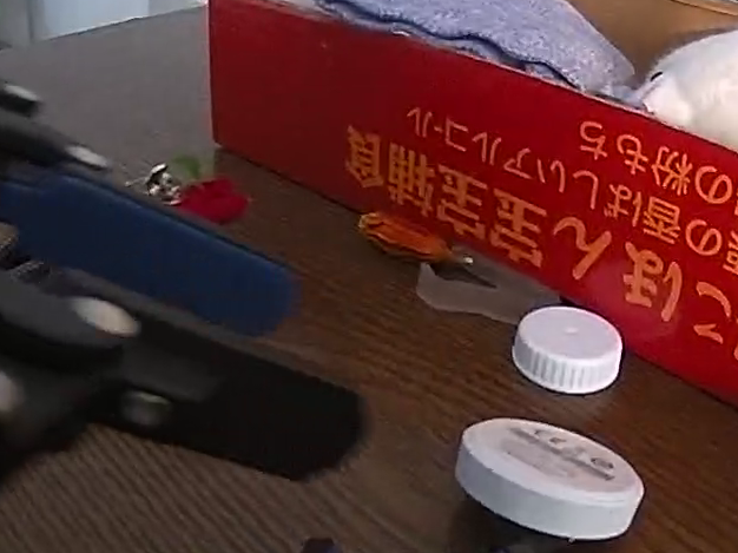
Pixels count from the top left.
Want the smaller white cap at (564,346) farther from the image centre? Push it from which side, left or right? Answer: left
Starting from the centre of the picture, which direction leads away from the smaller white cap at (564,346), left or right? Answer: left
